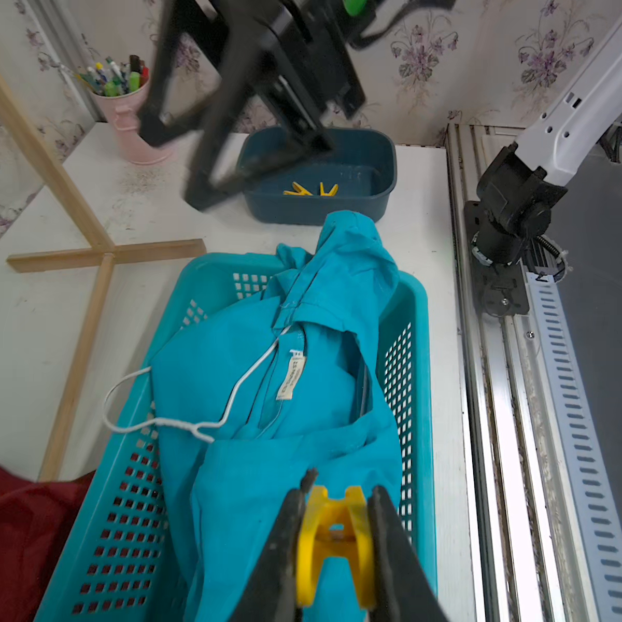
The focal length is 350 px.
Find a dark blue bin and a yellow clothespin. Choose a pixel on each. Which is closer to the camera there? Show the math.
Dark blue bin: pixel (380, 161), depth ~ 59.5 cm
Yellow clothespin: pixel (335, 538), depth ~ 7.8 cm
Compare the depths: 7.8 < 59.5
Answer: yellow clothespin
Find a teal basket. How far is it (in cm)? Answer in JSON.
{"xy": [414, 335], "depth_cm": 34.4}
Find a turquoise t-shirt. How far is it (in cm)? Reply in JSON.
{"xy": [278, 376], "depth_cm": 29.9}
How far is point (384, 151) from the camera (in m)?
0.58
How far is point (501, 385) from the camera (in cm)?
42.2
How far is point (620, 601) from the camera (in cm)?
31.6
